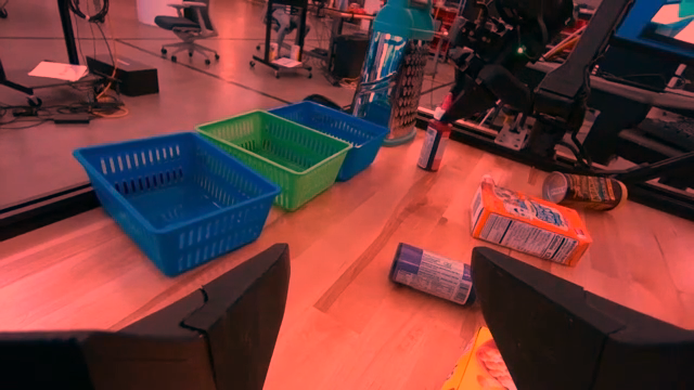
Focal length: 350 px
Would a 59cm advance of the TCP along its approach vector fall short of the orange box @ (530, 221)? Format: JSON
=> {"result": false}
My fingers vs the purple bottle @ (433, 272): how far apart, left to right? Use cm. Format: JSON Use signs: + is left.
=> {"left_cm": -6.9}
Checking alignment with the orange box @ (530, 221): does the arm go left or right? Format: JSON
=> {"result": "right"}
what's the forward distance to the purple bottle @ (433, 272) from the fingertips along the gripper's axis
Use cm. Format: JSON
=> {"result_cm": 19.7}
